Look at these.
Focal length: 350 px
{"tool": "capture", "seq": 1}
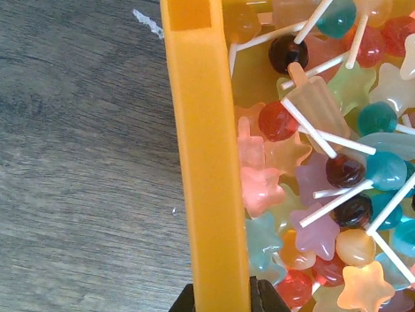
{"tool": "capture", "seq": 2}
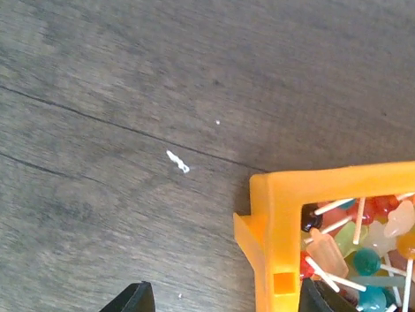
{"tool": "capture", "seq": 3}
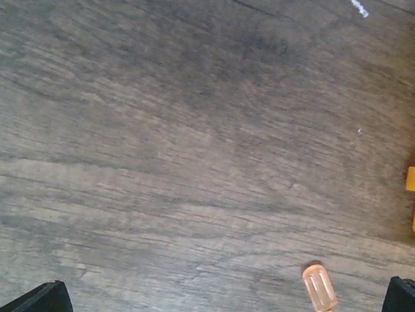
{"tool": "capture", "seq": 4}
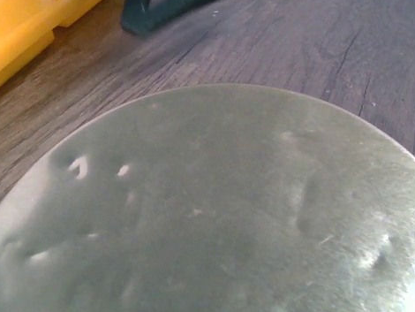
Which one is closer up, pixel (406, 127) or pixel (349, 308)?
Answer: pixel (349, 308)
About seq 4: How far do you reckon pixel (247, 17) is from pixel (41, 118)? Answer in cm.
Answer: 18.3 centimetres
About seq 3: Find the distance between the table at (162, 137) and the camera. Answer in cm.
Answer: 19.1 centimetres
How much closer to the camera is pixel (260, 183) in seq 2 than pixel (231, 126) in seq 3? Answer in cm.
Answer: 2.8 centimetres
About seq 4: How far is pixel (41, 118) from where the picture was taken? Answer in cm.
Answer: 19.9 centimetres
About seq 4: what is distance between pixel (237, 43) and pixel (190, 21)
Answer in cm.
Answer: 5.4 centimetres
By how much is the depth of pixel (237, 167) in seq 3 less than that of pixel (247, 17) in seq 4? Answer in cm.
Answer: 9.7 centimetres
